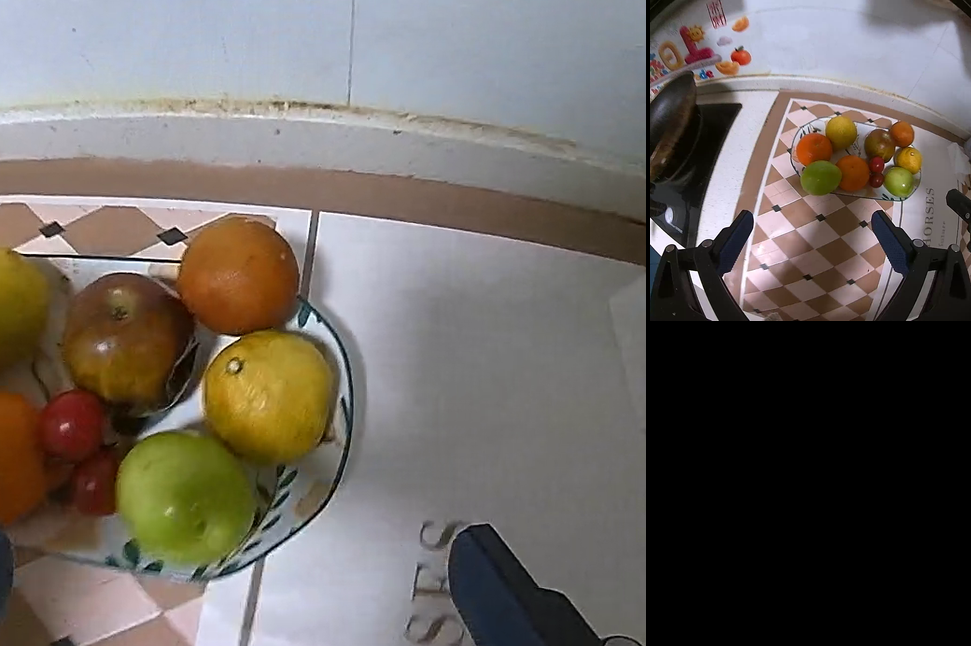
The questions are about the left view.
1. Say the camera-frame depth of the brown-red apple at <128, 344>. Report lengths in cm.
23.1 cm
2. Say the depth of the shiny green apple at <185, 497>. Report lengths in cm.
20.2 cm
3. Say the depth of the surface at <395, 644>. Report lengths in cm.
23.1 cm
